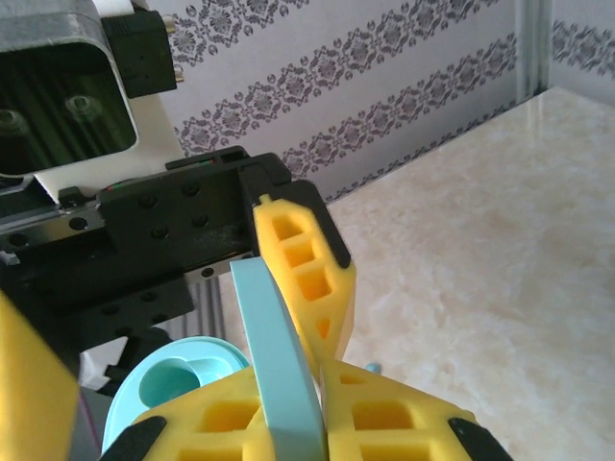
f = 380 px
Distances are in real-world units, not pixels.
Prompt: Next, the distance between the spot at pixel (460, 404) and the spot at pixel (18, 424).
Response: 40.1 centimetres

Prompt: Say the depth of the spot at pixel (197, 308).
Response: 65.5 centimetres

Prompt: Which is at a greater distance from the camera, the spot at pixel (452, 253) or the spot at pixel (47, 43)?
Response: the spot at pixel (452, 253)

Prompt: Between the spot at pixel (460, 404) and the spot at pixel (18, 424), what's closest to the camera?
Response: the spot at pixel (18, 424)

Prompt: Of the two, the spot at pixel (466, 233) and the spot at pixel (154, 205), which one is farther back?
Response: the spot at pixel (466, 233)

